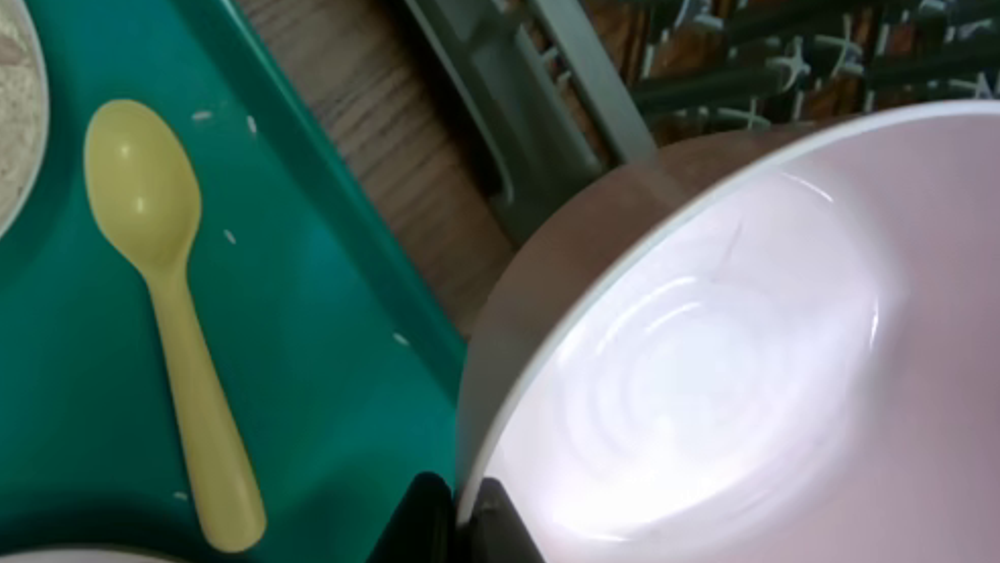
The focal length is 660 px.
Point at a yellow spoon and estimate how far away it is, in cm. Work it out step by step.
Position in the image: (141, 181)
Edges: (112, 102), (261, 534)
Size in the image = sqrt((261 - 112)**2 + (534 - 102)**2) = 457 px
Actual size ~ 15.7 cm
Depth = focal length * actual size / size in the image = 660 * 15.7 / 457 = 22.7 cm
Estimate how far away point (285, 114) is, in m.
0.22
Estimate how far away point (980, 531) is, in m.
0.12
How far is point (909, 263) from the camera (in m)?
0.12
